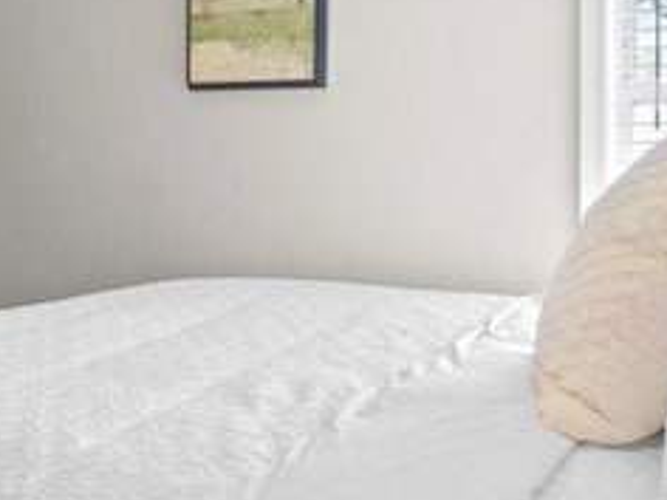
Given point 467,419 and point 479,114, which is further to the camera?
point 479,114

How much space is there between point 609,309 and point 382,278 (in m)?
1.62

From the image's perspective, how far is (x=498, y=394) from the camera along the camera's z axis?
1.62 metres

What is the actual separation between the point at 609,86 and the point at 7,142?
220cm

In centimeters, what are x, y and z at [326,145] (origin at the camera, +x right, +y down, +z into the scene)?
(-3, -33, 312)

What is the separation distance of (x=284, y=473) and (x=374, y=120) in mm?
1850

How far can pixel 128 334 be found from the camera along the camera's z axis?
83.0 inches

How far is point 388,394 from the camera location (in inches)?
64.4

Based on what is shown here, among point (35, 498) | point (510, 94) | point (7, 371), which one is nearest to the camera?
point (35, 498)

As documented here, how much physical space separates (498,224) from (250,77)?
915 mm

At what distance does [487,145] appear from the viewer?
2.88m

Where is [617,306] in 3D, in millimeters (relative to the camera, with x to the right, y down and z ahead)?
(381, 73, 1452)

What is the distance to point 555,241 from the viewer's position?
9.21 ft

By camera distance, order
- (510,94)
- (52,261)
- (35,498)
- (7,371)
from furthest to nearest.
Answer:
(52,261) → (510,94) → (7,371) → (35,498)

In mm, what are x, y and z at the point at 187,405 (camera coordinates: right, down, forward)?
(-231, 241, 1584)

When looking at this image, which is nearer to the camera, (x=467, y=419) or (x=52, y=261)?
(x=467, y=419)

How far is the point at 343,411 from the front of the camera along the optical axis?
5.09 ft

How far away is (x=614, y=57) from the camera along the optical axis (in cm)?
272

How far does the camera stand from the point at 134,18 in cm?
342

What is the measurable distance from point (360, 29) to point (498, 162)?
581 millimetres

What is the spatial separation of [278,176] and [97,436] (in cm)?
185

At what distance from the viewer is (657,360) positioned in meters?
1.40
